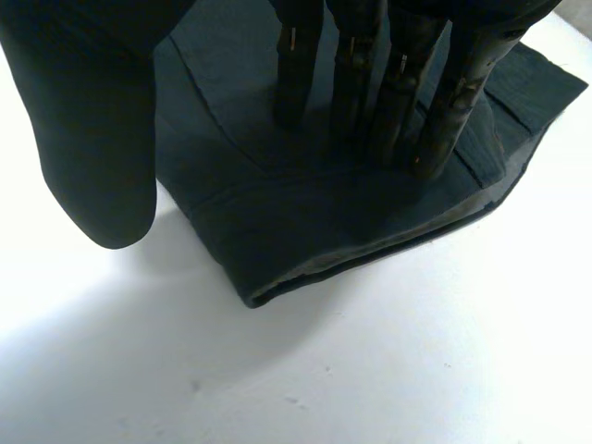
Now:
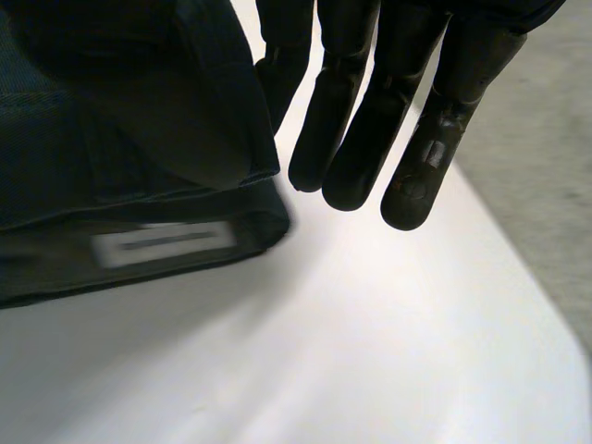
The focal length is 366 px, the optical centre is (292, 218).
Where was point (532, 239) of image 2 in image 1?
out of view
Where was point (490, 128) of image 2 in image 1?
out of view
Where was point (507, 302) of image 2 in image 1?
out of view
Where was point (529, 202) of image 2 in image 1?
out of view
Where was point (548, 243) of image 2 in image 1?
out of view
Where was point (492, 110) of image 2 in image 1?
out of view
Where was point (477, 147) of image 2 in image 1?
out of view
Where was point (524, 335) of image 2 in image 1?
out of view
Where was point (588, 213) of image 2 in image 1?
out of view
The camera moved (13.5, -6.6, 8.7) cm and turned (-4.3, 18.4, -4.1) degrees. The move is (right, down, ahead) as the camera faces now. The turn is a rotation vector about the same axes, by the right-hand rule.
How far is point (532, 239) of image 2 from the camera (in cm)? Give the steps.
In image 1: out of view, so can't triangulate
Depth ≈ 56.5 cm
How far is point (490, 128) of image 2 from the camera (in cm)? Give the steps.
In image 1: out of view, so can't triangulate
Depth ≈ 55.3 cm
